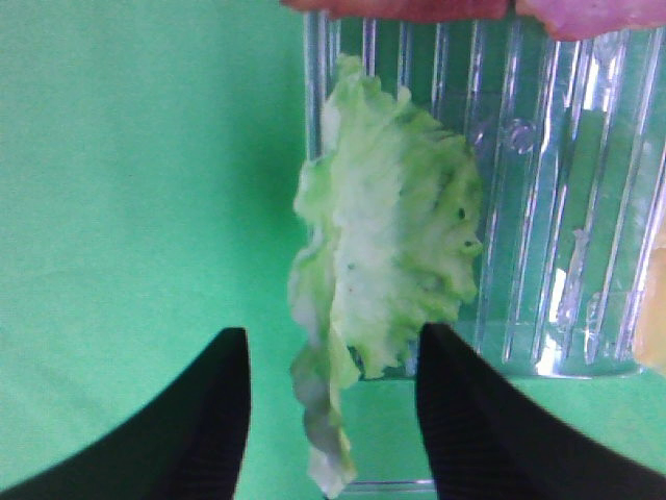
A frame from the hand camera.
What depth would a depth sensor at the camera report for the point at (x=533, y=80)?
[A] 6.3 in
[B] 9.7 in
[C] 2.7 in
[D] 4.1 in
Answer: A
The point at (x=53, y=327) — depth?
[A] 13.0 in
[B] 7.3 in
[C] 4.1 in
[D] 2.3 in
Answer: B
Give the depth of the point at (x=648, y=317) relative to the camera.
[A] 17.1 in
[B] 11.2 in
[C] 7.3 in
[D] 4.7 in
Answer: C
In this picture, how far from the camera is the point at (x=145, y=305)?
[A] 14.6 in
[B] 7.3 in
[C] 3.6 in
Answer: B
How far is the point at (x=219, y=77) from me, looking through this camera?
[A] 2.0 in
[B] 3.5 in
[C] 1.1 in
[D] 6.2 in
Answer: D
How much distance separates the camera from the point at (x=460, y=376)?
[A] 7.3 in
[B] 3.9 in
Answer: B
